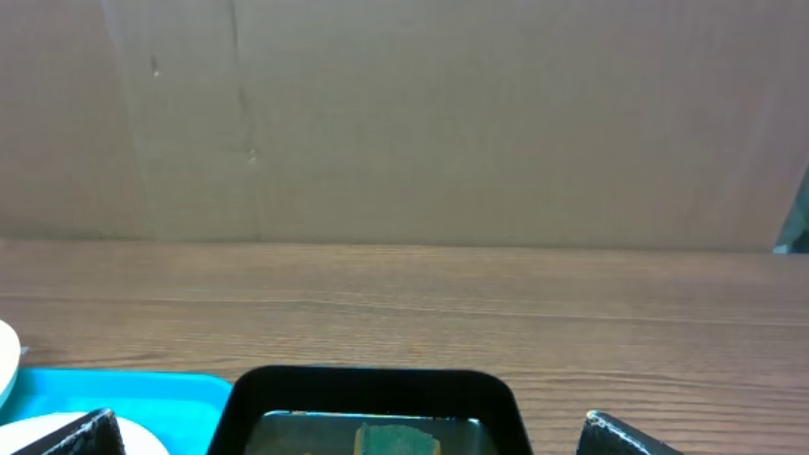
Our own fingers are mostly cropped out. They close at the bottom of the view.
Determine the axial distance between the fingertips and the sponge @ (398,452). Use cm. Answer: 14.0
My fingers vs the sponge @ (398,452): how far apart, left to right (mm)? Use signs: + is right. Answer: 30
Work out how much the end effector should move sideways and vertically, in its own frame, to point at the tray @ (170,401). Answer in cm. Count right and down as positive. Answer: [-13.9, 18.2]
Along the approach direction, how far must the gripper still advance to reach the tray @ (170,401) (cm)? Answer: 21.8
